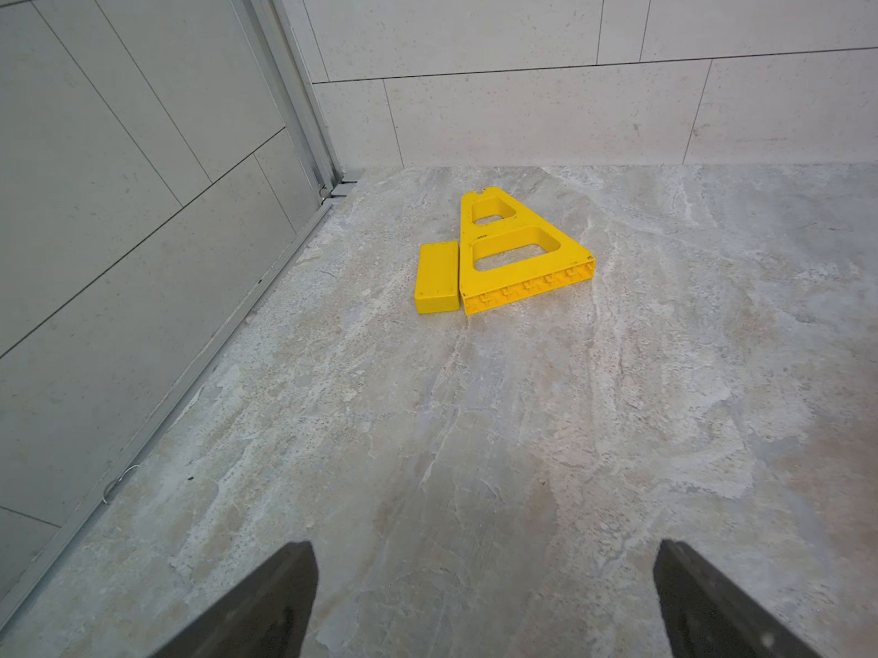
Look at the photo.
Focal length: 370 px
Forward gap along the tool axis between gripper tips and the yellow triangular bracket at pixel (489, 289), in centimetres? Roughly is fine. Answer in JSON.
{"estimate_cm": 17}
